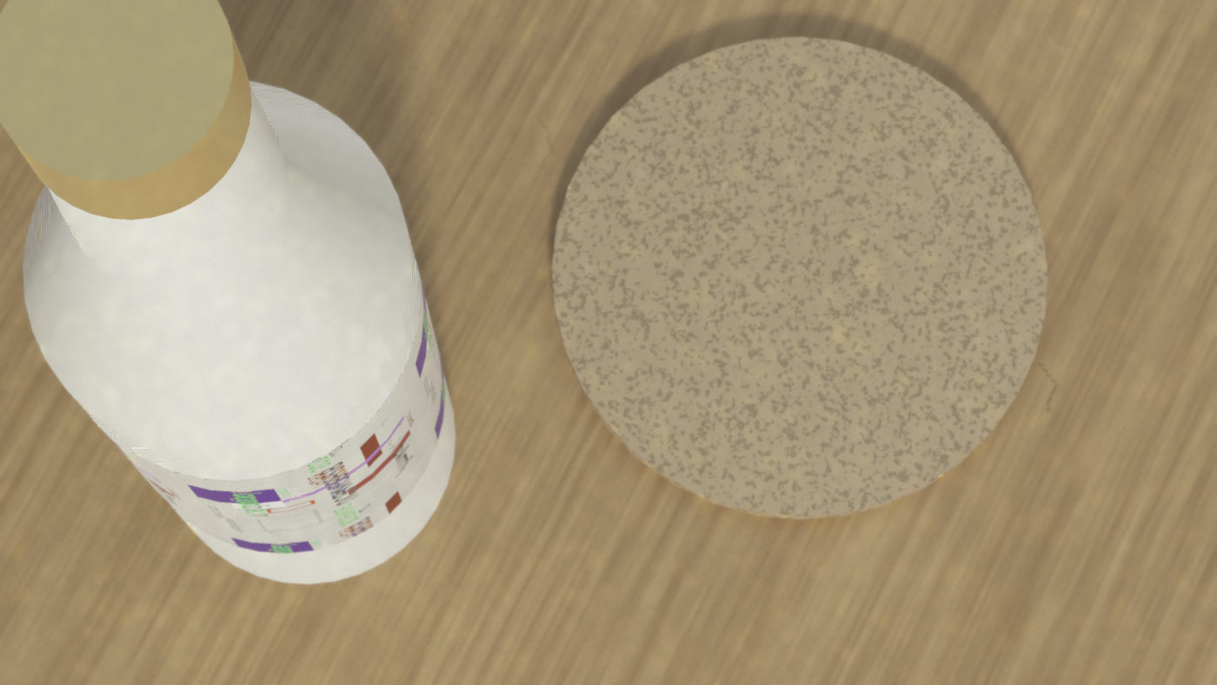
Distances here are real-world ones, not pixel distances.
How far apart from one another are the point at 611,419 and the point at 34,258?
0.557 ft

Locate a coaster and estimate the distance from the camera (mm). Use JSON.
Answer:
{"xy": [799, 277], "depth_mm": 553}

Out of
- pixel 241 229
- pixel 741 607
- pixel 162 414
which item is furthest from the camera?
pixel 741 607

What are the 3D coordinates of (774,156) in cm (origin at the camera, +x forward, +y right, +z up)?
(55.9, 3.5, 3.9)

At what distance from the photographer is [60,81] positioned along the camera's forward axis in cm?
32.3

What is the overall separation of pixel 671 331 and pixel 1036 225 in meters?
0.079

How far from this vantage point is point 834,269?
1.814 feet

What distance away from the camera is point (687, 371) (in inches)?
21.57

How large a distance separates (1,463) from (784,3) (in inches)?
7.50

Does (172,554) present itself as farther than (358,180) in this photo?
Yes

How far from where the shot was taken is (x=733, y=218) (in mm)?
555

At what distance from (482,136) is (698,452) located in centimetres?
8.2

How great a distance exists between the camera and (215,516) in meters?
0.470

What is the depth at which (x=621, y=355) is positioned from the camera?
0.549 m

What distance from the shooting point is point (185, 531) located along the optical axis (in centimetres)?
54.4

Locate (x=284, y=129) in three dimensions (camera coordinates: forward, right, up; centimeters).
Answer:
(38.3, -4.6, 3.0)

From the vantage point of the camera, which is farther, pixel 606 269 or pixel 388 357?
pixel 606 269

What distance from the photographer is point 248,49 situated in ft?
1.863
